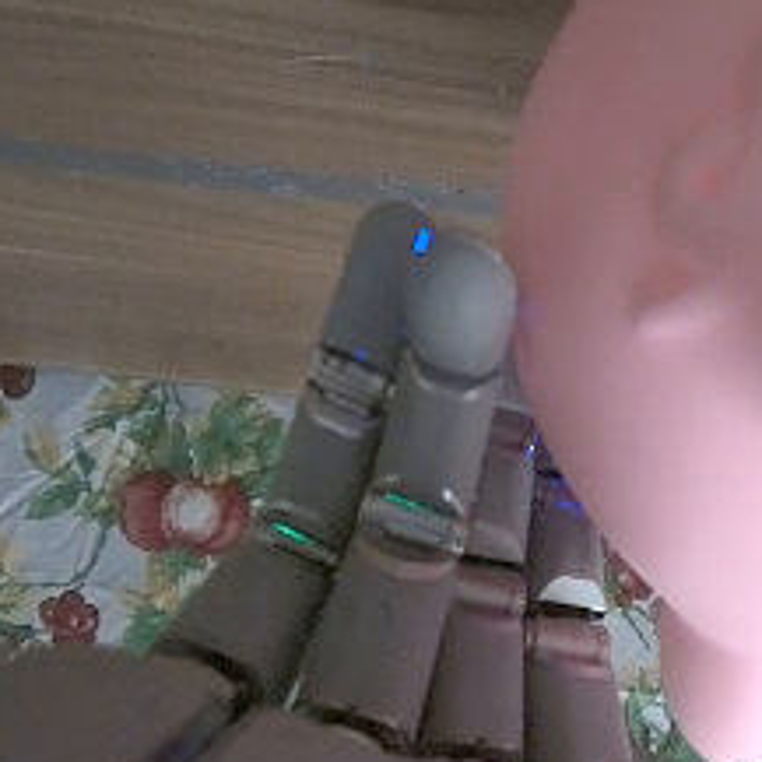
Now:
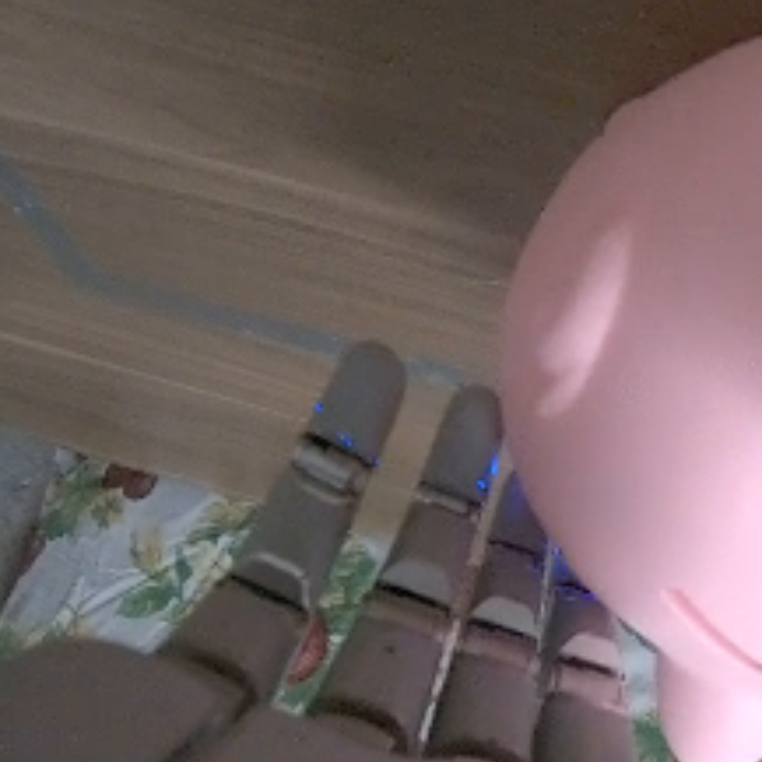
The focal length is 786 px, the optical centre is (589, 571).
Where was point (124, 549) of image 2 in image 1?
[19, 451]
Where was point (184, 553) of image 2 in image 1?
[83, 445]
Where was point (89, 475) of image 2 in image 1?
out of view
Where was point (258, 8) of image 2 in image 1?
out of view
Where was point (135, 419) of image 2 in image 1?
out of view
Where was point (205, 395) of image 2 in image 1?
[56, 258]
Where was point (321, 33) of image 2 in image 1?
out of view
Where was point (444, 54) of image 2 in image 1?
out of view
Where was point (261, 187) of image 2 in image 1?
out of view
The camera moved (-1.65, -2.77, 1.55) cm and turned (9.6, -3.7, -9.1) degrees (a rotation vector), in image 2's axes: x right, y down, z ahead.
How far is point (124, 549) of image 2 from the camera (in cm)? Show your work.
In image 1: (19, 451)
Lens distortion: small, but non-square pixels can throw off triangulation
Depth ≈ 58.3 cm
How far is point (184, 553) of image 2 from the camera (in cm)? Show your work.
In image 1: (83, 445)
Lens distortion: small, but non-square pixels can throw off triangulation
Depth ≈ 58.1 cm
